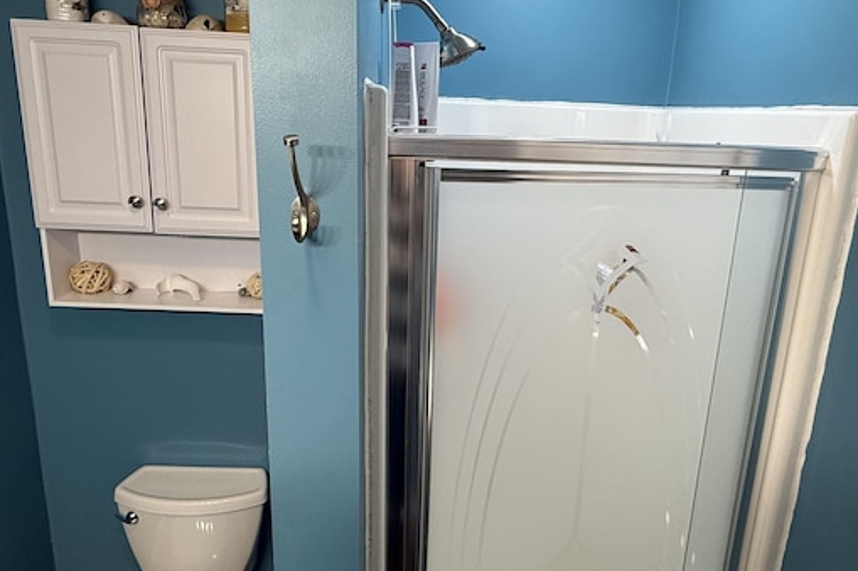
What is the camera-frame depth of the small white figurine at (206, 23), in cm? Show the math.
Edge pixels: (186, 23), (223, 25)
True size across the line of sight ≈ 9.3 cm
Apparent size = √((223 - 186)² + (25 - 23)²) = 37 px
Focal length ≈ 530 px
Depth = focal length · true size / apparent size = 530 · 9.3 / 37 = 133.2 cm
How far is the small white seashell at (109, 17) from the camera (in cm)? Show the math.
Edge pixels: (91, 19), (127, 21)
True size across the line of sight ≈ 9.1 cm
Apparent size = √((127 - 91)² + (21 - 19)²) = 36 px
Depth = focal length · true size / apparent size = 530 · 9.1 / 36 = 134.0 cm
